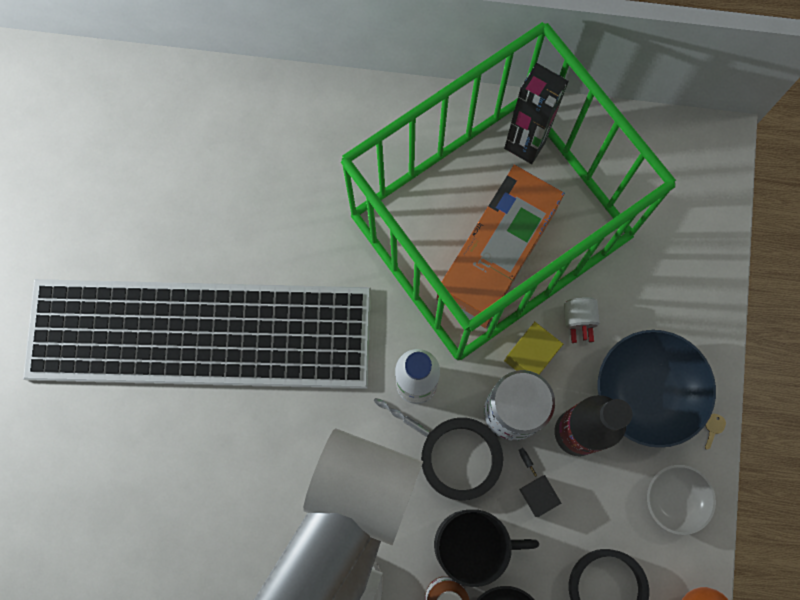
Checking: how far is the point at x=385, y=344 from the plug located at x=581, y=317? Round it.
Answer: About 25 cm apart.
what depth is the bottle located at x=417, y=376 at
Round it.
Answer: 107 cm, roughly.
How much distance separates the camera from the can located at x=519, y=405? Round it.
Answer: I'd estimate 111 cm.
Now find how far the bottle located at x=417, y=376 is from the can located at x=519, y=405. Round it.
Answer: 13 cm
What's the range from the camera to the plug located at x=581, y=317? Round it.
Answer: That's 121 cm.
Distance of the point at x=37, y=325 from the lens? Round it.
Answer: The depth is 123 cm.
